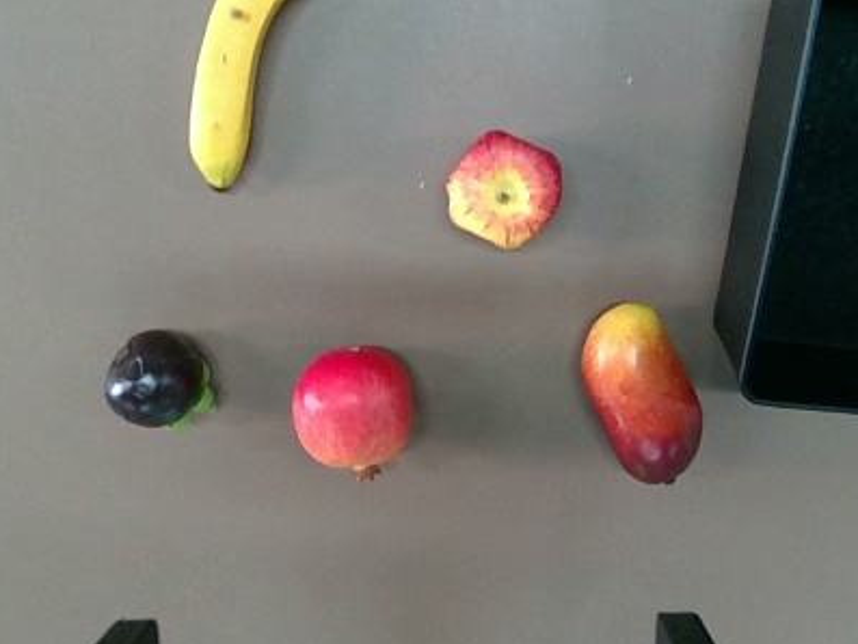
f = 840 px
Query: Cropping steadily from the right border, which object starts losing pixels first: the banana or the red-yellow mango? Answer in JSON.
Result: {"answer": "the red-yellow mango"}
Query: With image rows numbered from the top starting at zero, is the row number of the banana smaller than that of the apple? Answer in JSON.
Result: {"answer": "yes"}
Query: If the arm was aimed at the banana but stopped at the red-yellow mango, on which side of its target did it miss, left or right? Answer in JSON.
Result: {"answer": "right"}
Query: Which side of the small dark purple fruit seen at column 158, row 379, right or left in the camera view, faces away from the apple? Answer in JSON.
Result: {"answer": "left"}
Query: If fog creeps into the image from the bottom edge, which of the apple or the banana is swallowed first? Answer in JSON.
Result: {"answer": "the apple"}
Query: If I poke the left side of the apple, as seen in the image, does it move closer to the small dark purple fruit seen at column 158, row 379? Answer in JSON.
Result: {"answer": "no"}
